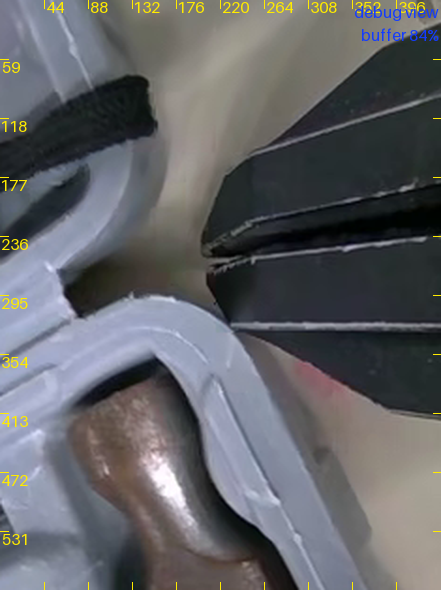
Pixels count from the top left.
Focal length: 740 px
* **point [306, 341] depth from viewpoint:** 81 mm
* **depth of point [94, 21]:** 96 mm
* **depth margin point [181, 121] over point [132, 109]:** 26 mm
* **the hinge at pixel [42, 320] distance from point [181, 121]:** 38 mm
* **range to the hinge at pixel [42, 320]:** 97 mm
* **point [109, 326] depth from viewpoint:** 92 mm
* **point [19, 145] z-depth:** 99 mm
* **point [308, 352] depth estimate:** 81 mm
